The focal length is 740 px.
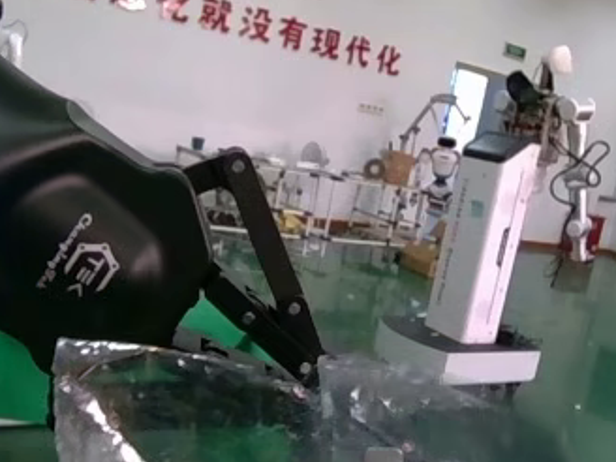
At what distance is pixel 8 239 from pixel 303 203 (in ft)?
20.764

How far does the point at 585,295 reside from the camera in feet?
21.490

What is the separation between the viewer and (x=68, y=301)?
0.237 metres

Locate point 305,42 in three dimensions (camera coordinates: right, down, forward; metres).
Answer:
(-0.019, -1.697, 6.659)

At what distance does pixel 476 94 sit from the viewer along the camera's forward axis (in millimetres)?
7601

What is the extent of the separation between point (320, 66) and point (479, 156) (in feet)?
12.181

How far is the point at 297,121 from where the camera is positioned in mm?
6736

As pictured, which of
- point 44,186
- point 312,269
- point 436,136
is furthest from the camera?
point 436,136

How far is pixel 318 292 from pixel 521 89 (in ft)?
7.351

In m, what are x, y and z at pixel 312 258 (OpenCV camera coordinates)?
(0.045, 0.229, 6.168)

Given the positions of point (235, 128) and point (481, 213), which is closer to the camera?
point (481, 213)

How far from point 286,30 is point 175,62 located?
104.1 cm

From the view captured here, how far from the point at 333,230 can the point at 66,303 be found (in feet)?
20.824

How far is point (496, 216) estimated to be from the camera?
3265mm

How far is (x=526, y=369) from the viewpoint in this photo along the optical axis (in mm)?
3468

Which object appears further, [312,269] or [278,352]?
[312,269]

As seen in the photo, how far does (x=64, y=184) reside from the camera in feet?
0.749

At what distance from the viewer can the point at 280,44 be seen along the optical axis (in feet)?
21.545

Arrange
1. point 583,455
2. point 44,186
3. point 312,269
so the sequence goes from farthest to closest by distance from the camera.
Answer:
1. point 312,269
2. point 583,455
3. point 44,186

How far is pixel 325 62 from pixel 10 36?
8.792 feet

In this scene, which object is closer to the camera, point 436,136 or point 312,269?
point 312,269

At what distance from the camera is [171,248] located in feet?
0.802

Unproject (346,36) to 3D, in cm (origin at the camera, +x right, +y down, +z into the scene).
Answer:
(36.2, -179.7, 682.8)
